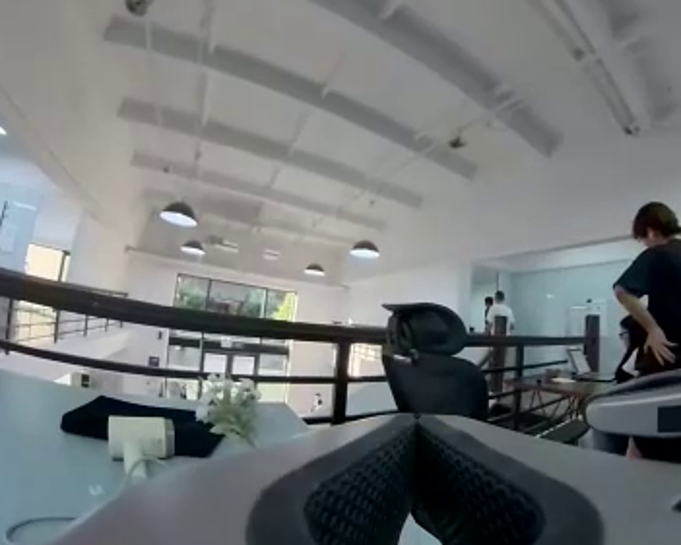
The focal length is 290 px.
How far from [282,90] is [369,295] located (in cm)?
450.1

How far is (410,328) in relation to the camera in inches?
33.98

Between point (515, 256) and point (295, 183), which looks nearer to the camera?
point (515, 256)

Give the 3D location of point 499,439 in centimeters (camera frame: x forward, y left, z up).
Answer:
(7.6, -4.8, -5.4)

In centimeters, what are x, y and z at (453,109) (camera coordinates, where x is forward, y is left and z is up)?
(322.2, -133.9, 209.3)

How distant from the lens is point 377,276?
21.276ft

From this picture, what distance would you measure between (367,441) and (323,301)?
7030 millimetres

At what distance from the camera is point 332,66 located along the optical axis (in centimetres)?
301.7

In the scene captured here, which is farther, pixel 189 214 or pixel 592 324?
pixel 189 214

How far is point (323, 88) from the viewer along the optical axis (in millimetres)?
3399

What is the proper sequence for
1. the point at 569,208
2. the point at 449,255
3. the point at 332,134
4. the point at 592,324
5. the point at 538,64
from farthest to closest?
the point at 449,255 > the point at 332,134 > the point at 569,208 > the point at 592,324 > the point at 538,64

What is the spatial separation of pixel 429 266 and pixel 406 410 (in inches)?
174.65

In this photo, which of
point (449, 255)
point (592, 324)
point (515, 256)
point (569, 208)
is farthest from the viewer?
point (449, 255)

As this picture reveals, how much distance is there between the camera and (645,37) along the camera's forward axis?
114.9cm

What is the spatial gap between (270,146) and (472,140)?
317.3 cm

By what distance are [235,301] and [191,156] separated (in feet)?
10.292

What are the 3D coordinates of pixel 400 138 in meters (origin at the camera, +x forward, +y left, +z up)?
(3.932, -0.804, 1.940)

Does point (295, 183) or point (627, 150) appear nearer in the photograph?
point (627, 150)

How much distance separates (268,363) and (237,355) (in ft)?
2.552

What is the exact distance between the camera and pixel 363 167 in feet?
16.588

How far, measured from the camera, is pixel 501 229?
154.72 inches

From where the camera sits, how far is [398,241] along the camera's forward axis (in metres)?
5.995

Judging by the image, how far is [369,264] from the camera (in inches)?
266.46
